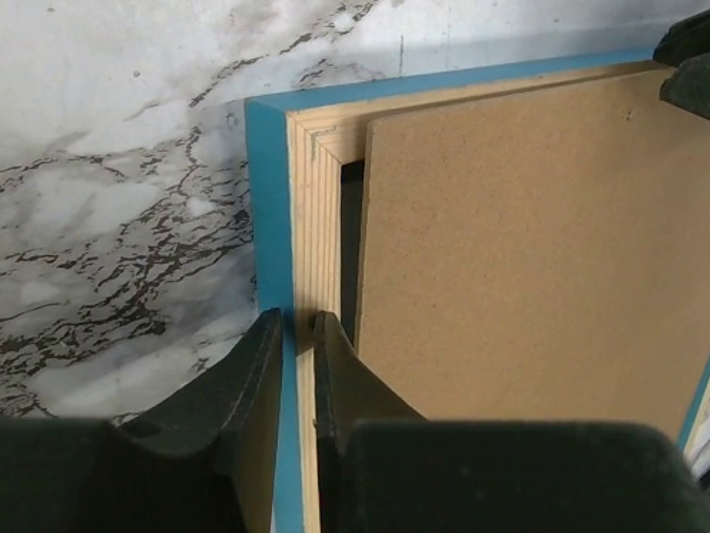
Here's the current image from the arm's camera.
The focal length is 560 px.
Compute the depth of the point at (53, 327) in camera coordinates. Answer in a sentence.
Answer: The camera sees the point at (53, 327) at a depth of 12.7cm.
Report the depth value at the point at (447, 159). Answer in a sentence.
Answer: From the lens, the point at (447, 159) is about 14.9cm away.
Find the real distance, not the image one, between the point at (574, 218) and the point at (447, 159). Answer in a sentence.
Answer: Measured point to point, the point at (574, 218) and the point at (447, 159) are 7.8cm apart.
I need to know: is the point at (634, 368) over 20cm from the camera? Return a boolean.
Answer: True
